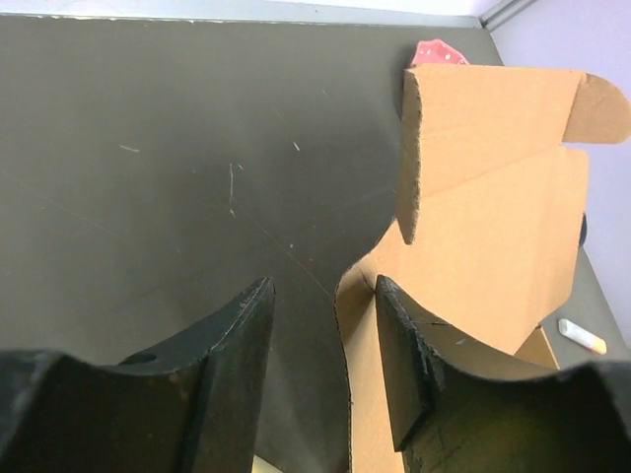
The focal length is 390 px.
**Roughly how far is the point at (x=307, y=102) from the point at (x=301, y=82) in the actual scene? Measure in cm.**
2.1 cm

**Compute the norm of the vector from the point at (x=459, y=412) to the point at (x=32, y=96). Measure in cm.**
It comes to 26.9 cm.

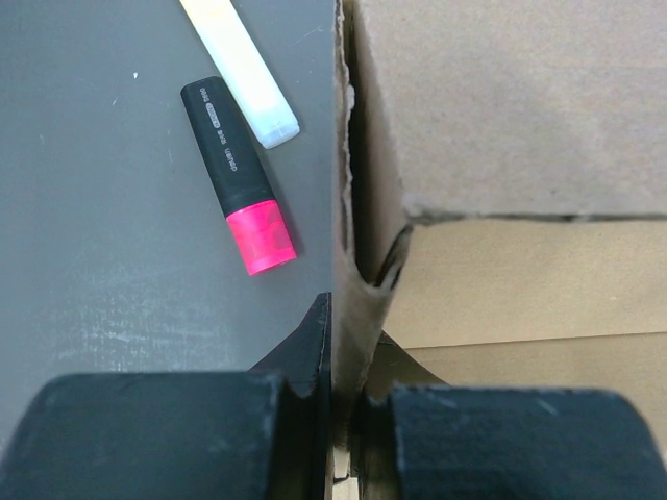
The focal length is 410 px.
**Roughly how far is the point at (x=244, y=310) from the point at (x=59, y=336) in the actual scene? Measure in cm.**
9.3 cm

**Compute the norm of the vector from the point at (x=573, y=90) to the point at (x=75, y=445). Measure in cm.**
It comes to 7.7 cm.

